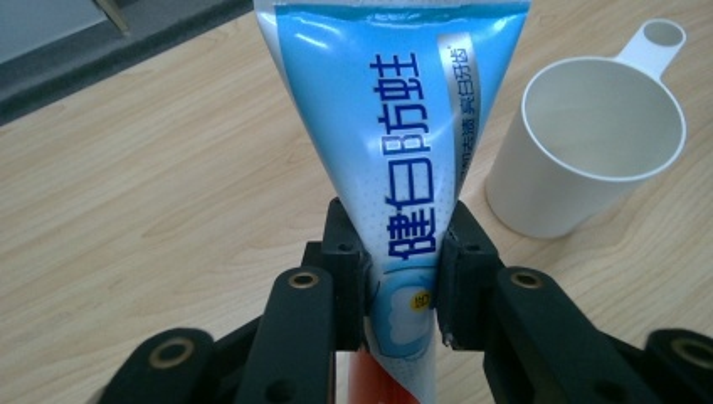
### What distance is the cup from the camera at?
I'd estimate 23.6 cm.

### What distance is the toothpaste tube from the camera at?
I'd estimate 8.0 cm.

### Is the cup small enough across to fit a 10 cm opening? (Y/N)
Y

